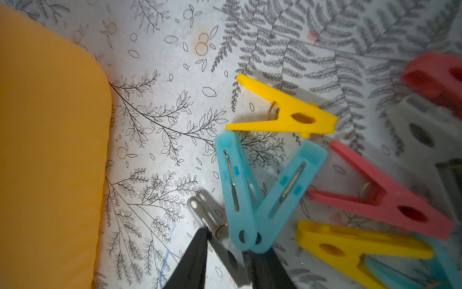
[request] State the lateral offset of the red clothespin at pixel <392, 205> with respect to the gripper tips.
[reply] Right: 7.2 cm
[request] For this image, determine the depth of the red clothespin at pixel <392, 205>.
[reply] 7.2 cm
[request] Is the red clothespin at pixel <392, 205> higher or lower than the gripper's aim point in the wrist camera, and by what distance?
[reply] Up: 3.3 cm
